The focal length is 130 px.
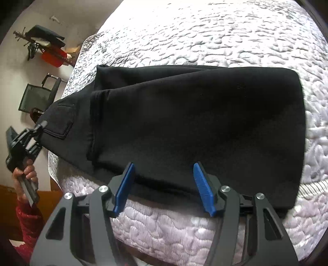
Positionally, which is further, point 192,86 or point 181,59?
point 181,59

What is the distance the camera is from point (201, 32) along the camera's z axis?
0.16 metres

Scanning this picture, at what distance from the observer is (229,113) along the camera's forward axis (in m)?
0.11

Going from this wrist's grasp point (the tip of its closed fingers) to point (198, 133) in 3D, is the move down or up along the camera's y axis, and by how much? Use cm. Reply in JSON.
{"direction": "up", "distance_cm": 3.8}

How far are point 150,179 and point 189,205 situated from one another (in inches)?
2.05

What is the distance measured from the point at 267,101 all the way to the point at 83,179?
32.2cm

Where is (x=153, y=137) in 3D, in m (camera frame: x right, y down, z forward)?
(-0.012, 0.003, 0.142)

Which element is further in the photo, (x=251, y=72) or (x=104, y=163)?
(x=104, y=163)

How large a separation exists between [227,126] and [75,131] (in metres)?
0.27

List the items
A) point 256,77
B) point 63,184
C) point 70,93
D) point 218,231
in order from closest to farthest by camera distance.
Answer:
point 218,231
point 256,77
point 63,184
point 70,93

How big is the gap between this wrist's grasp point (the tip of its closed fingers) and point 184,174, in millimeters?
20

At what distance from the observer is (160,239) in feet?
0.40

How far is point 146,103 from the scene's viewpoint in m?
0.14

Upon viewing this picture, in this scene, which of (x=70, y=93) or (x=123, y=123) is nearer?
(x=123, y=123)

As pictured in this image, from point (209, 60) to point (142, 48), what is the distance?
6.32 inches

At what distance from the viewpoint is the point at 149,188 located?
0.464ft

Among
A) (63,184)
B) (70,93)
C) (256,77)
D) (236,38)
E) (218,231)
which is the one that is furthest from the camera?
(70,93)

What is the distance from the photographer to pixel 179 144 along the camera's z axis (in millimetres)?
130

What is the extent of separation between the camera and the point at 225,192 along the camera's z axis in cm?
6.9

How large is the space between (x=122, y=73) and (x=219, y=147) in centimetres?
18.2

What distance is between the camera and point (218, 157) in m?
0.11

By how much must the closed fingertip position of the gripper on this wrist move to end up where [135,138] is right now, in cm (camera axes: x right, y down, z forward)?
(-3.5, -3.2, 2.2)

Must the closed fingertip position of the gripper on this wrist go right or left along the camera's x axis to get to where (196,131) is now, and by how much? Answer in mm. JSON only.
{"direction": "right", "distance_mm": 31}

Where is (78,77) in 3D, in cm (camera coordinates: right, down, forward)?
(-35.1, -23.5, 38.9)

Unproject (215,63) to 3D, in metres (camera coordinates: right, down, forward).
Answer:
(0.068, -0.095, 0.139)

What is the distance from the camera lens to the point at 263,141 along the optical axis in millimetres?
96

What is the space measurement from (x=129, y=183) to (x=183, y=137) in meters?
0.07
